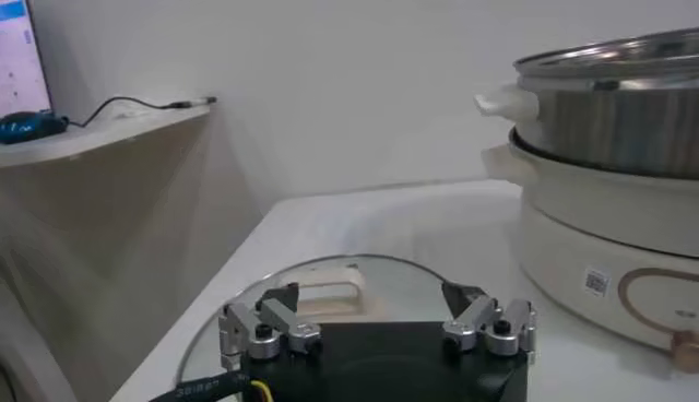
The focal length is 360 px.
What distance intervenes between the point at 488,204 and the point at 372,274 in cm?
25.1

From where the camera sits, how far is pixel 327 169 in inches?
28.38

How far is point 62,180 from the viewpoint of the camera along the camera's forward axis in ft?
2.624

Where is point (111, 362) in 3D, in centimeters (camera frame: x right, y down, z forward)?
(-67.6, 44.2, 99.6)

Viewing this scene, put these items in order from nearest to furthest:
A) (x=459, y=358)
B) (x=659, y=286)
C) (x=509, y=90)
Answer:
(x=459, y=358), (x=659, y=286), (x=509, y=90)

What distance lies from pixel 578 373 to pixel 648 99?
204mm

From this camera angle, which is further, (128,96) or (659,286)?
(128,96)

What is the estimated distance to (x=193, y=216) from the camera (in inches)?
31.26

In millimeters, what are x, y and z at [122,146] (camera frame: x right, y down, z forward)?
(-486, -121, 752)

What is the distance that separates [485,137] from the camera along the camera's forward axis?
657mm

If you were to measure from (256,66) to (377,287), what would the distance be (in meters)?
0.482

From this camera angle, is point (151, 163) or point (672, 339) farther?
point (151, 163)

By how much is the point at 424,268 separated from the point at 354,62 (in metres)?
0.400

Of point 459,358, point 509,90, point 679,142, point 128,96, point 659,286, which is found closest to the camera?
point 459,358

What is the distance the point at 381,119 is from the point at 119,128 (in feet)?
1.398

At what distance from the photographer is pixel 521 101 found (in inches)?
12.05

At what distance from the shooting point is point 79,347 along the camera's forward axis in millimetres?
992

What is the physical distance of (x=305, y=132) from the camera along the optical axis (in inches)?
27.55

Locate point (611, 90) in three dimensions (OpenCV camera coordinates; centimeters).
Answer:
(17.3, -7.6, 23.8)

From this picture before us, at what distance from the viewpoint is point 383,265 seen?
1.473 ft

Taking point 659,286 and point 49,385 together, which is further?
point 49,385

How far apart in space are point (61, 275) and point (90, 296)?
0.085 metres

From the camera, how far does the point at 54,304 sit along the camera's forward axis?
94.4cm
